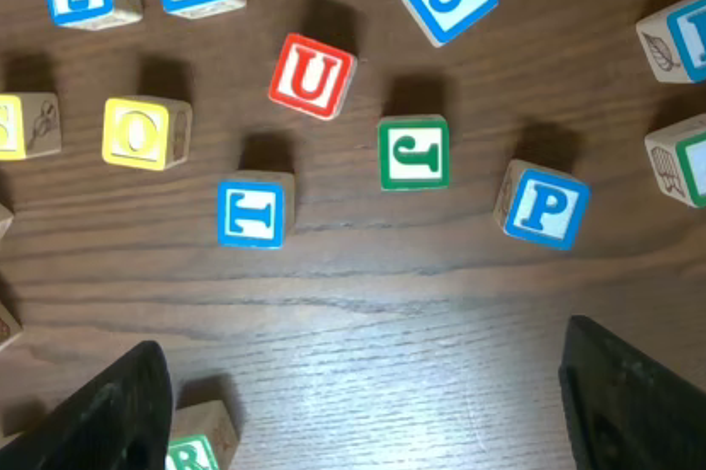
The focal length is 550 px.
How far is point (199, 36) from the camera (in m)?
0.269
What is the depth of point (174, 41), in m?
0.271
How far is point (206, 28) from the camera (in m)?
0.268
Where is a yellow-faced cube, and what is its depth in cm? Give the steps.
Location: (147, 121)
Endpoints: (104, 128), (189, 137)
Size in pixels = √((189 - 104)² + (137 - 128)²) = 85 px
True size ≈ 3.8 cm
Distance from the camera = focal length × true size / size in pixels = 550 × 3.8 / 85 = 24.6 cm
